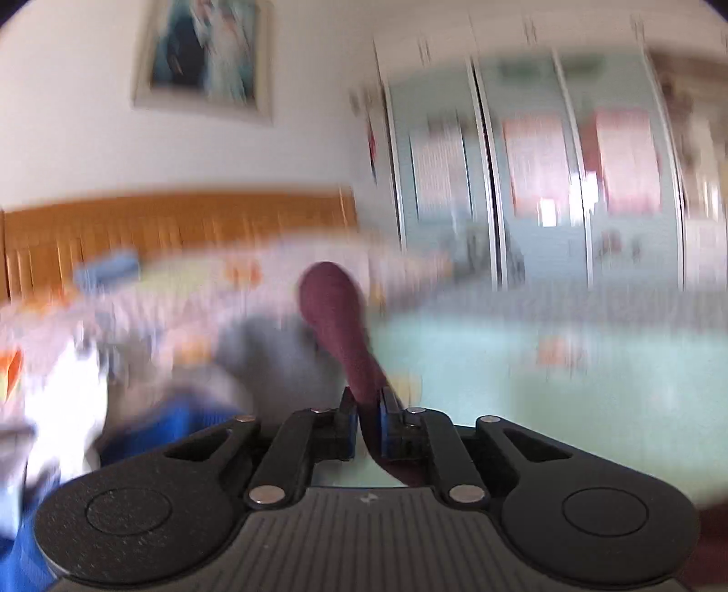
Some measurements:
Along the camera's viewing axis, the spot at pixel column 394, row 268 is 111 cm out.
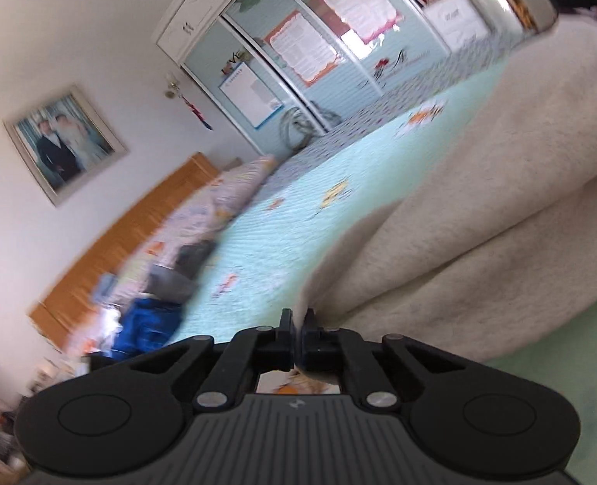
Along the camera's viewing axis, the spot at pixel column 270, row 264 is 62 cm out.
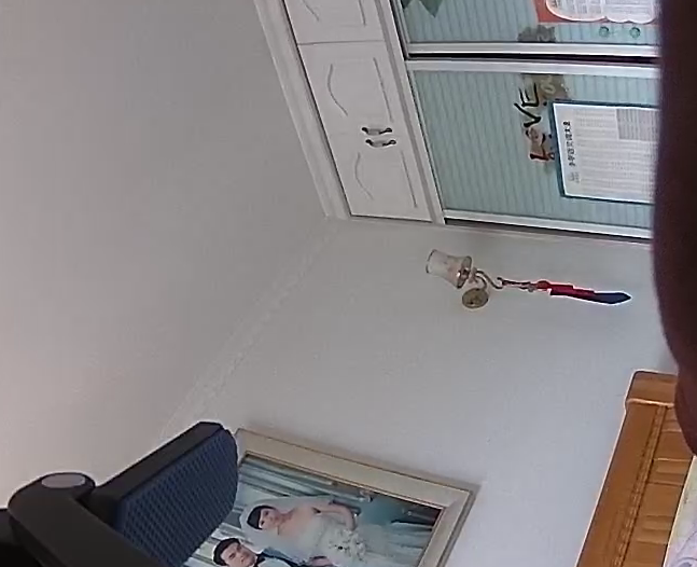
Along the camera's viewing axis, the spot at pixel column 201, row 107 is 281 cm out.
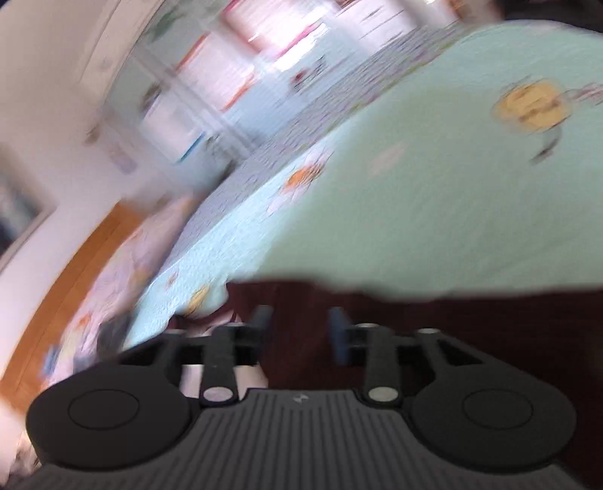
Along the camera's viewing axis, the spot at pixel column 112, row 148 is 204 cm out.
